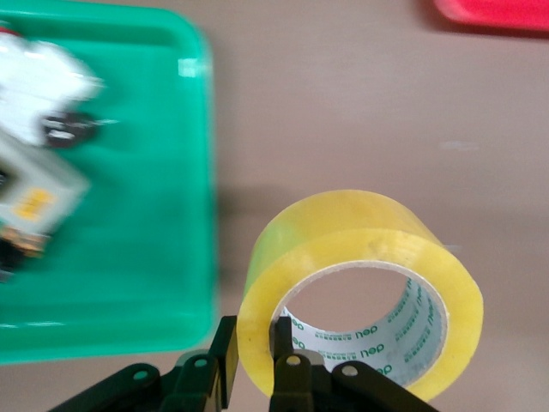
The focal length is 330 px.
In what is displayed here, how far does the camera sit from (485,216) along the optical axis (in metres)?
0.409

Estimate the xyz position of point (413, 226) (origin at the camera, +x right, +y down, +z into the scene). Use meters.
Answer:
(0.055, 0.007, 0.134)

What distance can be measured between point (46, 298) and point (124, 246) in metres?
0.102

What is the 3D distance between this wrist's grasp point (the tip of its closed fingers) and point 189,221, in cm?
20.5

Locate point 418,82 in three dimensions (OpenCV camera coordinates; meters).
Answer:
(0.148, -0.133, 0.347)

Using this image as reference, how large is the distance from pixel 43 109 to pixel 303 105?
22.8cm

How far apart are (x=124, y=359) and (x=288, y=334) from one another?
331 millimetres

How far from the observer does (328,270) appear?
0.435ft

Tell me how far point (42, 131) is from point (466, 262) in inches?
18.95

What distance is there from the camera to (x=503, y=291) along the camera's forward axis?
448 mm

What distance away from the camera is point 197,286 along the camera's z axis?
354 mm

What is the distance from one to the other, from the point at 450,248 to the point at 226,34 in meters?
0.355

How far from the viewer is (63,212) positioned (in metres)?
0.294

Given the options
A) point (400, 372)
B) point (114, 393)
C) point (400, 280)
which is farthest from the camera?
point (400, 280)

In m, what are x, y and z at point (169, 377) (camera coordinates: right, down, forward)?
(-0.038, 0.059, 0.117)

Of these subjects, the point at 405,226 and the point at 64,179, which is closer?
the point at 405,226

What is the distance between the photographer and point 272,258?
134mm

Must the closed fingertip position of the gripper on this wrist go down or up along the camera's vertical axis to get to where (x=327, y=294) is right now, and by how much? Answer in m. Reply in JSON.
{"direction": "down", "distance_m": 0.042}

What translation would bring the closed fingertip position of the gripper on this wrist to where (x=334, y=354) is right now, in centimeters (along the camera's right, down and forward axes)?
(4.1, 1.6, 1.3)

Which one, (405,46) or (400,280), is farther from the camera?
(400,280)

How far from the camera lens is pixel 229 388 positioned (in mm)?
133

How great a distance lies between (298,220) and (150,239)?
0.813 feet

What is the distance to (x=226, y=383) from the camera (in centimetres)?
13.0

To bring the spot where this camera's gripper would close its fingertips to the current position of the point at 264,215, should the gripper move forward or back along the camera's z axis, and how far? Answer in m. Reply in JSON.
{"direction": "forward", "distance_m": 0.199}

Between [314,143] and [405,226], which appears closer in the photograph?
[405,226]

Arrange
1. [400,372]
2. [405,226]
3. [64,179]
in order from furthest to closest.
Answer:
1. [64,179]
2. [400,372]
3. [405,226]

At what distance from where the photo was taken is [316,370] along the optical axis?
0.119 metres
